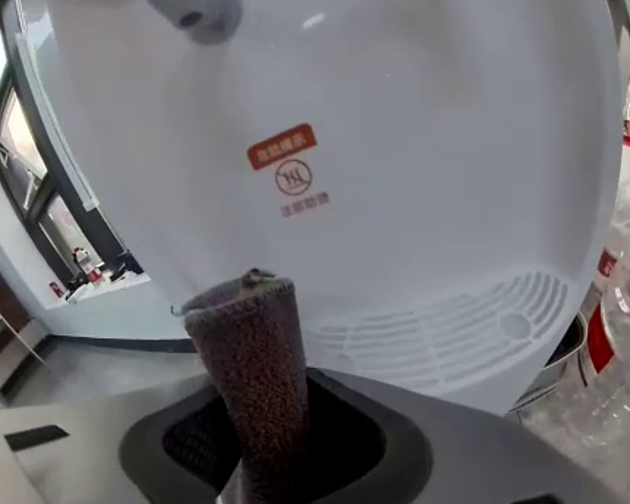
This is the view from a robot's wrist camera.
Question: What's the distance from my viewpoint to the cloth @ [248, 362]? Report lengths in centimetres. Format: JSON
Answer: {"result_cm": 6.2}

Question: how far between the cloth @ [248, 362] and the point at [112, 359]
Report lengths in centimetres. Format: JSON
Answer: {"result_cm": 151.0}

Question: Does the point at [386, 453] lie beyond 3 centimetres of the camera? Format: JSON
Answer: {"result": true}

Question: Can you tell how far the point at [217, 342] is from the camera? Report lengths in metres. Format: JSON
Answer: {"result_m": 0.061}

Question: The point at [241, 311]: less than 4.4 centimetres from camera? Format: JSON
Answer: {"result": false}

